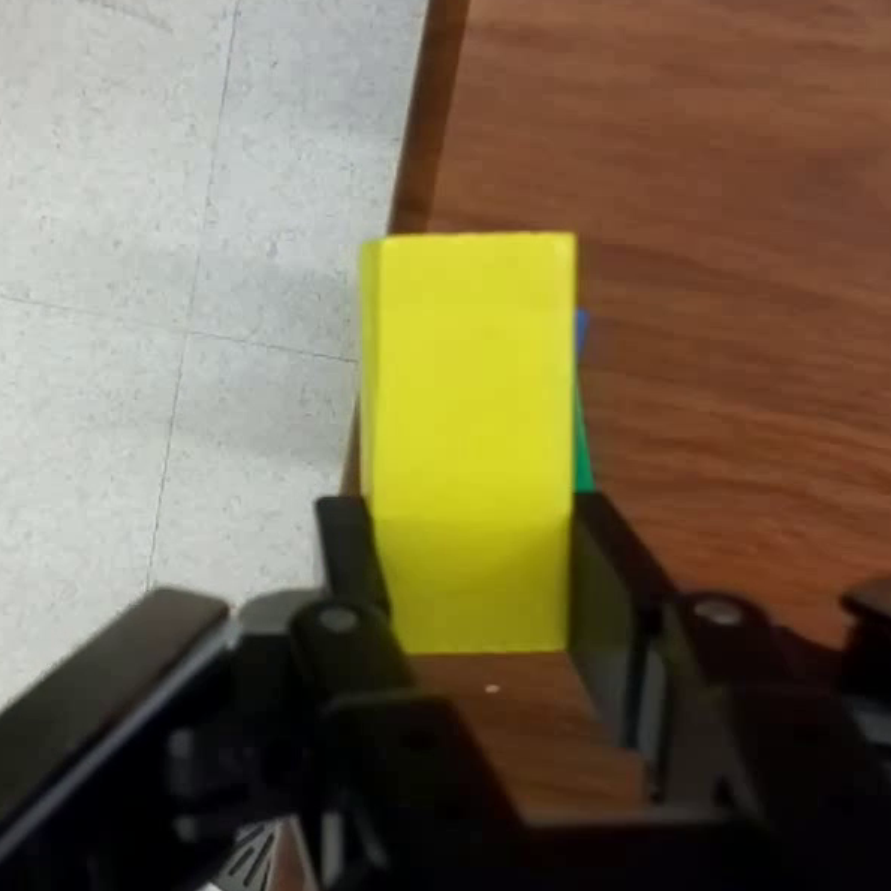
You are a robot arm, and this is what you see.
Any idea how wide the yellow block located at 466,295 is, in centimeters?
3.0 centimeters or so.
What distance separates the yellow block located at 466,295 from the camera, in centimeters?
15.4 centimeters or so.
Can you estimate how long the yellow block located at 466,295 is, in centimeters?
Around 6.0 centimeters, longest side.
